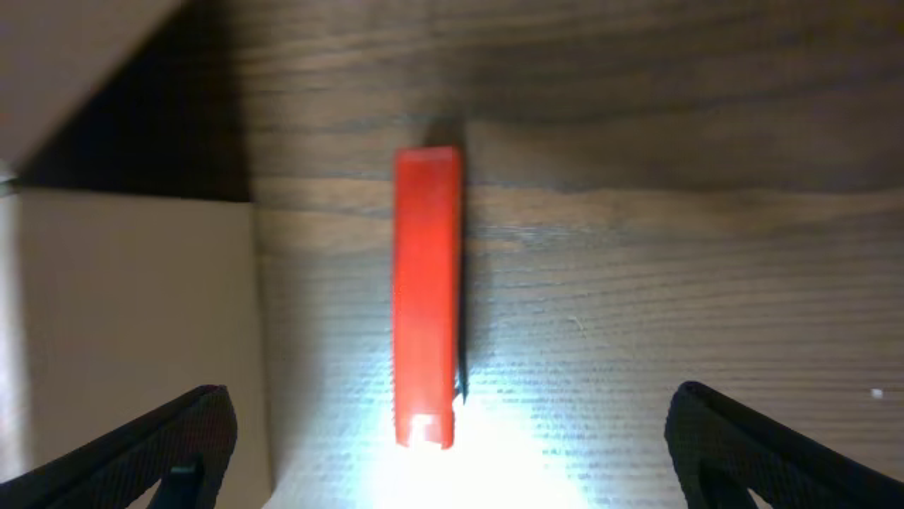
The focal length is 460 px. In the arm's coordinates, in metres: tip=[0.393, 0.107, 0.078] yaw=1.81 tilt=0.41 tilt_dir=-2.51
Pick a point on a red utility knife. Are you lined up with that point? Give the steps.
Red utility knife: pixel (428, 167)
Where the gripper would land: (485, 329)
Gap right in the picture: about -0.017 m
Gap up in the picture: about 0.060 m
Picture right, in the arm's axes = (cos(yaw), sin(yaw)) = (cos(1.81), sin(1.81)) = (-0.237, 0.972)
Picture up, in the arm's axes = (-sin(yaw), cos(yaw)) = (-0.972, -0.237)
Move = gap right * picture right + gap up * picture up = -0.017 * (-0.237, 0.972) + 0.060 * (-0.972, -0.237) = (-0.054, -0.031) m
Target = tip + move = (0.393, 0.107) + (-0.054, -0.031) = (0.339, 0.076) m
Distance to move = sqrt((-0.054)^2 + (-0.031)^2) = 0.062 m
Lined up (within 0.02 m)? 0.062 >= 0.02, so no
